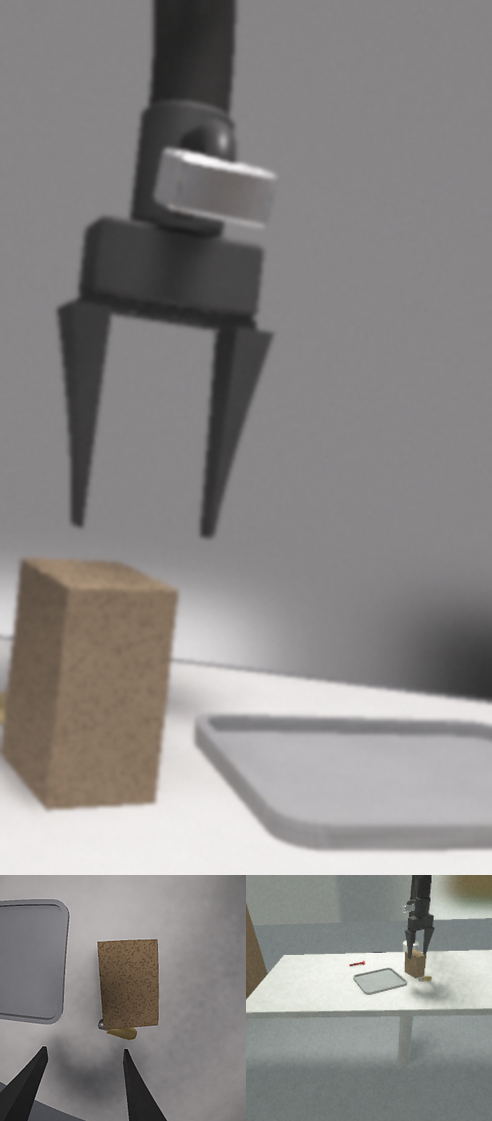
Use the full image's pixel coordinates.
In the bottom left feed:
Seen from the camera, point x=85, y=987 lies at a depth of 25.8 centimeters.
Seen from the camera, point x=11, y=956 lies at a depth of 23.3 centimeters.
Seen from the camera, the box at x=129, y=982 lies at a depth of 16.5 centimeters.
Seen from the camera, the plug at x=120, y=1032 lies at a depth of 25.9 centimeters.
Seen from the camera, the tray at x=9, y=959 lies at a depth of 23.4 centimeters.
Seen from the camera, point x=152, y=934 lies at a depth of 25.0 centimeters.
